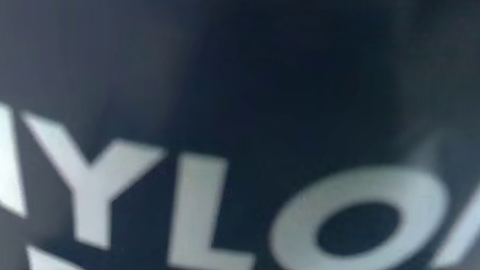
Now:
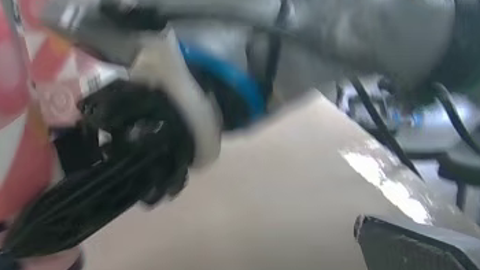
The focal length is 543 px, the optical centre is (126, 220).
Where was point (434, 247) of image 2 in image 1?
on the gripper
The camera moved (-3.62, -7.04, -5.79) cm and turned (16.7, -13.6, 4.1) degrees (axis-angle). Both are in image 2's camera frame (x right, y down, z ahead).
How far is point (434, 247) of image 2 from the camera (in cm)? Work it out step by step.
In image 1: it moves with the camera, so can't triangulate
Depth by eye ≈ 7.8 cm
